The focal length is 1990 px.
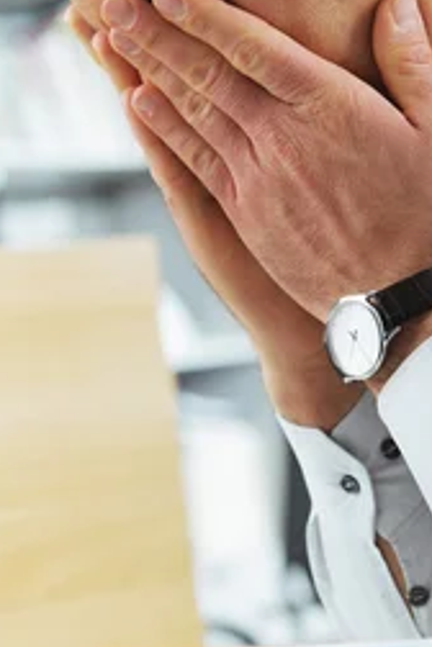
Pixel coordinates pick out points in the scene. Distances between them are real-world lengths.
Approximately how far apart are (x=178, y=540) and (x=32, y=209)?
3501 mm

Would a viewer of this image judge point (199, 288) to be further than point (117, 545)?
Yes

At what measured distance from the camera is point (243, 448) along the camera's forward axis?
4.30 meters

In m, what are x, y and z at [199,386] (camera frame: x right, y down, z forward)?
(-0.04, 0.15, 4.84)

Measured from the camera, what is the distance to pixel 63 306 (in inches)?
50.0

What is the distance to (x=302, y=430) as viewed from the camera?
1.16 metres

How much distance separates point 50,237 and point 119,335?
3.41 m

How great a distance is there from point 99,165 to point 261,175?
11.5ft

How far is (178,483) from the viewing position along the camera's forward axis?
1.28 m

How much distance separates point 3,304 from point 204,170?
0.19 m

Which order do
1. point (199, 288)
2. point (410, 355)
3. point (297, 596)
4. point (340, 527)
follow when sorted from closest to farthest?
point (410, 355) < point (340, 527) < point (297, 596) < point (199, 288)

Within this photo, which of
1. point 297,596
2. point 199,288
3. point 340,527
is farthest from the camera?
point 199,288

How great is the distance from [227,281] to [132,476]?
168mm

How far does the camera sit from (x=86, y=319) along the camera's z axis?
4.20 ft

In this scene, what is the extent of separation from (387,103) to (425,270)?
3.6 inches

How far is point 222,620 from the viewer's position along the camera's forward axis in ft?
12.2

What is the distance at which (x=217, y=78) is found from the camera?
1.03 metres

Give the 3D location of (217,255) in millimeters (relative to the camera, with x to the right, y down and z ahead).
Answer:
(1, -40, 1157)

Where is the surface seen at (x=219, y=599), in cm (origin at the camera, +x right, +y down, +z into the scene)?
(1, 55, 402)

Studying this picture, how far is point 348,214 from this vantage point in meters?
1.02

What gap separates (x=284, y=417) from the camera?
46.6 inches

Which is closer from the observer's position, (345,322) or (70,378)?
(345,322)

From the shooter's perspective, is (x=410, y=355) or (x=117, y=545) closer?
(x=410, y=355)
